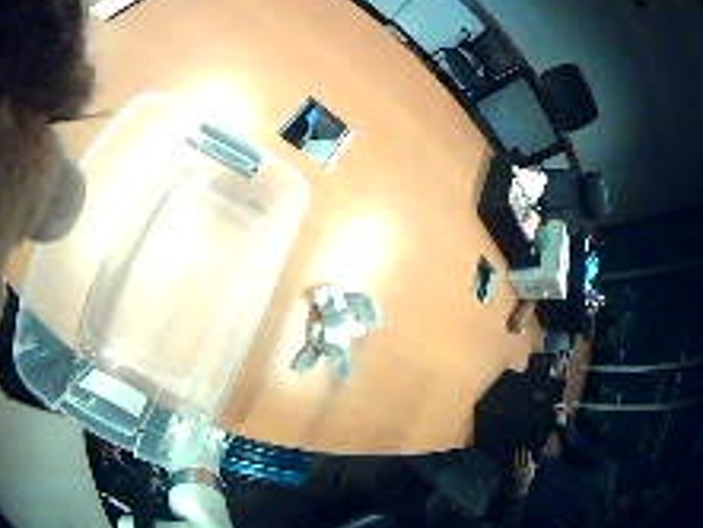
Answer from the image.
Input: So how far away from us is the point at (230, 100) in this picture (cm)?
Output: 41.2 centimetres.
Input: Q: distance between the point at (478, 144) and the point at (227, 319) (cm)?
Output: 114.8 centimetres.
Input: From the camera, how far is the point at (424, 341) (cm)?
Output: 67.2 centimetres.
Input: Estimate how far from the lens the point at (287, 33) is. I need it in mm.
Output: 484 millimetres.
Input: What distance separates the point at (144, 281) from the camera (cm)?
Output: 33.1 centimetres.
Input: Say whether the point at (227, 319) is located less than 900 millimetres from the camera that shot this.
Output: Yes.
